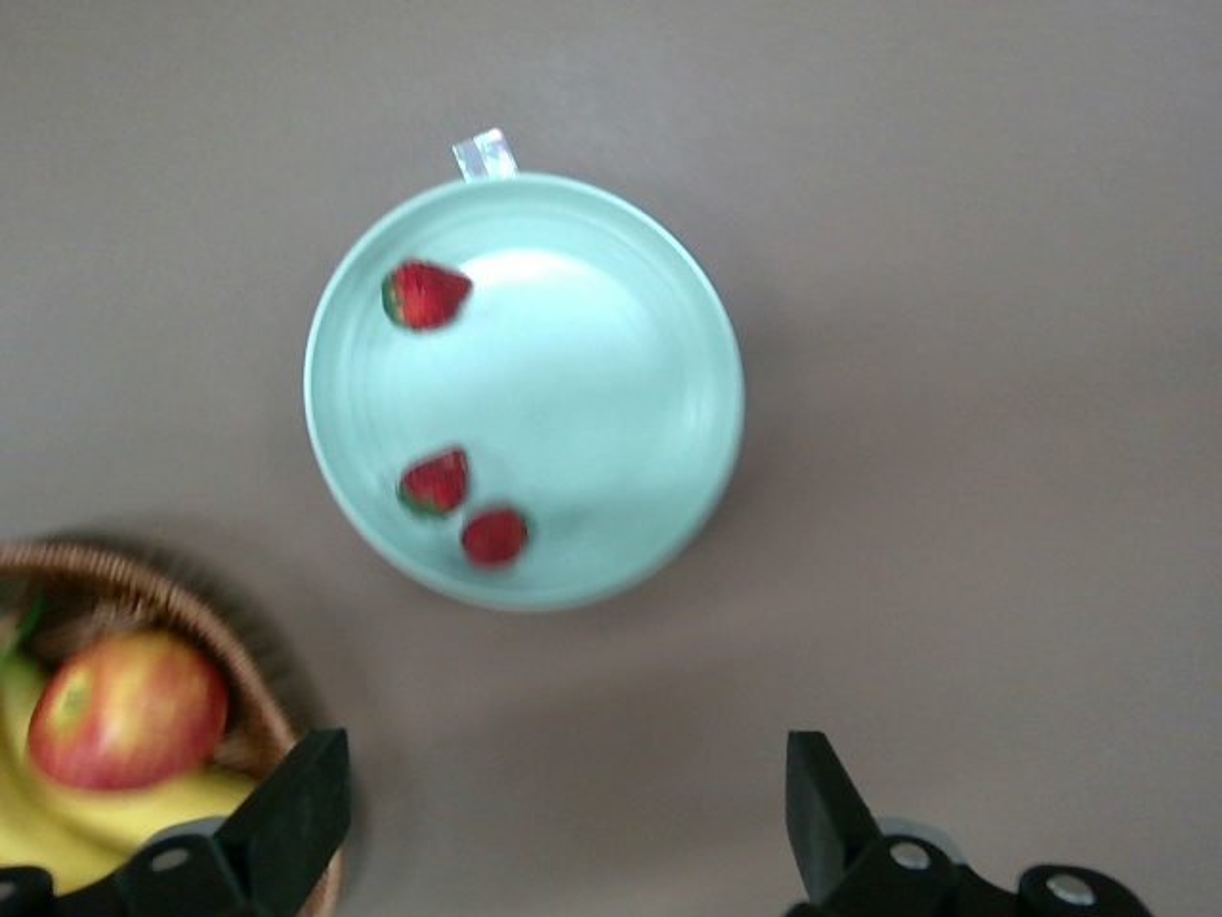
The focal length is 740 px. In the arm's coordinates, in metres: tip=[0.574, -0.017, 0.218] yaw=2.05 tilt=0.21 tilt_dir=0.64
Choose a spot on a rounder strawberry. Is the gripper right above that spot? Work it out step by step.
Rounder strawberry: at (493, 535)
Going straight down, the gripper lands at: (580, 468)
Error right in the picture ≈ -0.042 m
Error up in the picture ≈ -0.027 m
Picture right, in the arm's axes = (cos(yaw), sin(yaw)) = (cos(2.05), sin(2.05)) = (-0.461, 0.887)
Picture up, in the arm's axes = (-sin(yaw), cos(yaw)) = (-0.887, -0.461)
Move = error right × picture right + error up × picture up = -0.042 × (-0.461, 0.887) + (-0.027) × (-0.887, -0.461) = (0.043, -0.025) m
New position = tip + move = (0.574, -0.017) + (0.043, -0.025) = (0.617, -0.042) m
Length of the move = √(0.043² + (-0.025)²) = 0.050 m
Lined up (within 0.02 m)? 0.050 ≥ 0.02, so no
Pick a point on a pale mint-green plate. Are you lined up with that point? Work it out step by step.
Pale mint-green plate: at (583, 377)
Going straight down, the gripper lands at: (580, 468)
Error right in the picture ≈ 0.003 m
Error up in the picture ≈ 0.045 m
Picture right, in the arm's axes = (cos(yaw), sin(yaw)) = (cos(2.05), sin(2.05)) = (-0.461, 0.887)
Picture up, in the arm's axes = (-sin(yaw), cos(yaw)) = (-0.887, -0.461)
Move = error right × picture right + error up × picture up = 0.003 × (-0.461, 0.887) + 0.045 × (-0.887, -0.461) = (-0.041, -0.018) m
New position = tip + move = (0.574, -0.017) + (-0.041, -0.018) = (0.533, -0.035) m
Length of the move = √((-0.041)² + (-0.018)²) = 0.045 m
Lined up (within 0.02 m)? 0.045 ≥ 0.02, so no
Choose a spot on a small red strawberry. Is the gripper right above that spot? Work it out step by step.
Small red strawberry: at (422, 291)
Going straight down, the gripper lands at: (580, 468)
Error right in the picture ≈ -0.065 m
Error up in the picture ≈ 0.088 m
Picture right, in the arm's axes = (cos(yaw), sin(yaw)) = (cos(2.05), sin(2.05)) = (-0.461, 0.887)
Picture up, in the arm's axes = (-sin(yaw), cos(yaw)) = (-0.887, -0.461)
Move = error right × picture right + error up × picture up = -0.065 × (-0.461, 0.887) + 0.088 × (-0.887, -0.461) = (-0.048, -0.098) m
New position = tip + move = (0.574, -0.017) + (-0.048, -0.098) = (0.526, -0.115) m
Length of the move = √((-0.048)² + (-0.098)²) = 0.109 m
Lined up (within 0.02 m)? 0.109 ≥ 0.02, so no
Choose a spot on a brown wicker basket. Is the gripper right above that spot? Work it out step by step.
Brown wicker basket: at (104, 587)
Going straight down, the gripper lands at: (580, 468)
Error right in the picture ≈ -0.233 m
Error up in the picture ≈ -0.049 m
Picture right, in the arm's axes = (cos(yaw), sin(yaw)) = (cos(2.05), sin(2.05)) = (-0.461, 0.887)
Picture up, in the arm's axes = (-sin(yaw), cos(yaw)) = (-0.887, -0.461)
Move = error right × picture right + error up × picture up = -0.233 × (-0.461, 0.887) + (-0.049) × (-0.887, -0.461) = (0.151, -0.184) m
New position = tip + move = (0.574, -0.017) + (0.151, -0.184) = (0.725, -0.201) m
Length of the move = √(0.151² + (-0.184)²) = 0.238 m
Lined up (within 0.02 m)? 0.238 ≥ 0.02, so no
